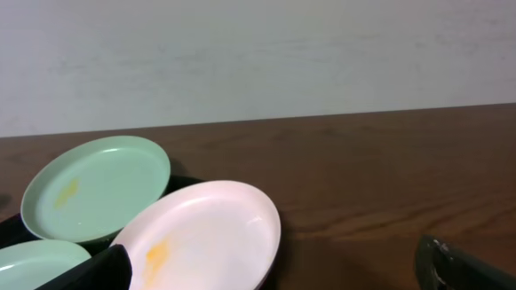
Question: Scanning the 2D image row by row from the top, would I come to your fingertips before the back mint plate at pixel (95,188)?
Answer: No.

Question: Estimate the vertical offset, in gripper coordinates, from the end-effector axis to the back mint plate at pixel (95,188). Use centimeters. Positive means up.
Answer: -13.0

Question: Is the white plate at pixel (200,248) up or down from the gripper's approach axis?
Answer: down

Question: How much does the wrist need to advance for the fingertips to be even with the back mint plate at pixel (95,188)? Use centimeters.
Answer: 26.8

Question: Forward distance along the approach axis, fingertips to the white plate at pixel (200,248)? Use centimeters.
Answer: 16.6

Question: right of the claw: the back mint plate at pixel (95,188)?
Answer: No.

